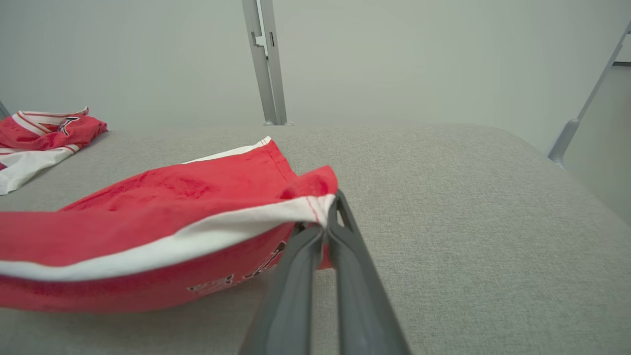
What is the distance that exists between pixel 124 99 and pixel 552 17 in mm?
1289

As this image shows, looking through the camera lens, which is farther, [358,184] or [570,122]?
[570,122]

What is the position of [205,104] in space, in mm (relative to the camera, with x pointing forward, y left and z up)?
(804, 366, 239)

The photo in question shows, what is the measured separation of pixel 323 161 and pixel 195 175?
0.18 metres

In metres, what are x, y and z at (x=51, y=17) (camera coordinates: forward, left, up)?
(0.657, 0.778, 0.469)

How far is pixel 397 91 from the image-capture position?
28.82 inches

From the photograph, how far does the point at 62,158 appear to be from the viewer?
41.6 cm

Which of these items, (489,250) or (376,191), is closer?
(489,250)

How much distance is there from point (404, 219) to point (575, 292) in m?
0.16

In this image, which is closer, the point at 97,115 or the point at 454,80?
the point at 454,80

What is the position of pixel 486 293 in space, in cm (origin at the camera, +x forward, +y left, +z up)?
(20.9, -14.9, -10.2)

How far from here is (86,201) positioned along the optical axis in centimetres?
29.8

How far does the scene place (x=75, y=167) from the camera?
395 millimetres

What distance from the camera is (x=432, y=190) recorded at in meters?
0.31

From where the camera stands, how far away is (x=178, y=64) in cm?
72.9

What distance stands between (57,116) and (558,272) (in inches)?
30.61

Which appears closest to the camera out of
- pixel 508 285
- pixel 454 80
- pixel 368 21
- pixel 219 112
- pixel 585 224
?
pixel 508 285

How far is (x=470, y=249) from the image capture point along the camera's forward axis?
0.24 meters

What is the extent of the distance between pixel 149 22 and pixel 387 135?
733mm

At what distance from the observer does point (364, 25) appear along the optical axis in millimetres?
635

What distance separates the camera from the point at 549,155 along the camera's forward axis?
82.7 centimetres

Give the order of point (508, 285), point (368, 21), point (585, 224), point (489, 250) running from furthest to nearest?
point (368, 21) > point (585, 224) > point (489, 250) > point (508, 285)

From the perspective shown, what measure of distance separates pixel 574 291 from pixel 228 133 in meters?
0.51
